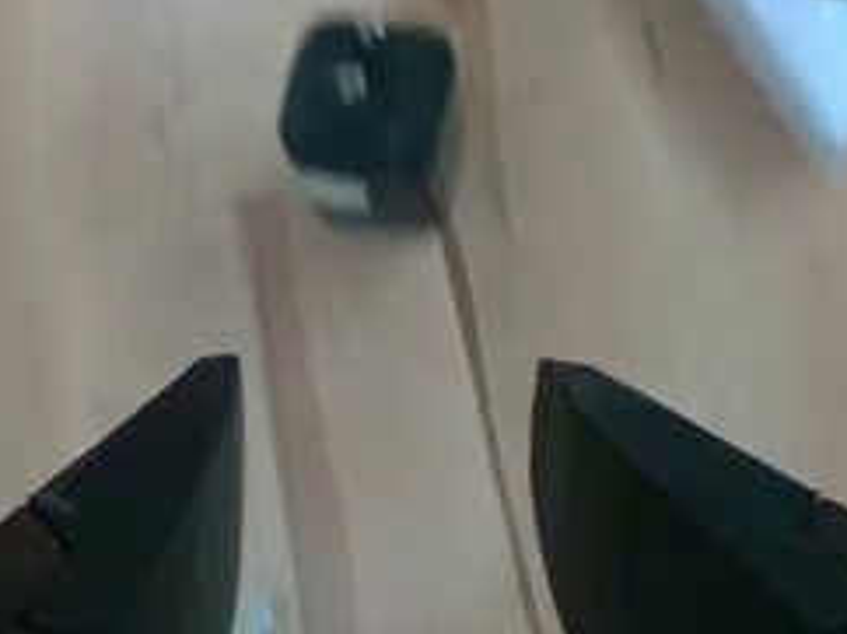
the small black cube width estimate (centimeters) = 3.3
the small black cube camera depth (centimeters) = 22.0
